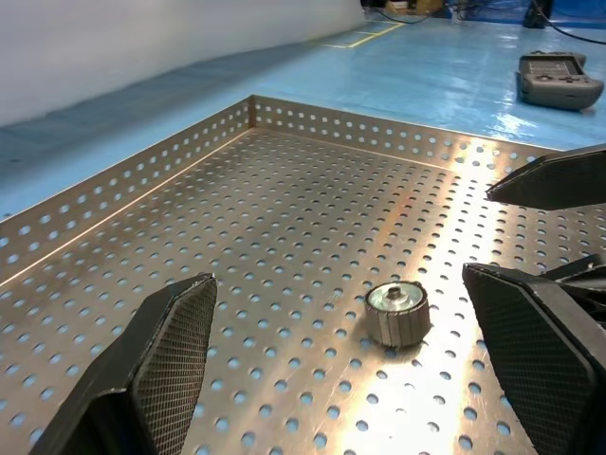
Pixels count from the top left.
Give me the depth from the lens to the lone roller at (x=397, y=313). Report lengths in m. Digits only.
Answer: 0.199
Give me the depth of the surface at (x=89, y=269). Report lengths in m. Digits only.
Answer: 0.277
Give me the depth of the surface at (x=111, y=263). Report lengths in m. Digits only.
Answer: 0.282
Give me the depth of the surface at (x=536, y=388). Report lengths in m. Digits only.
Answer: 0.073
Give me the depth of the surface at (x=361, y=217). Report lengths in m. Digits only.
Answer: 0.320
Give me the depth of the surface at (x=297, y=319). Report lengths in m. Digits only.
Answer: 0.234
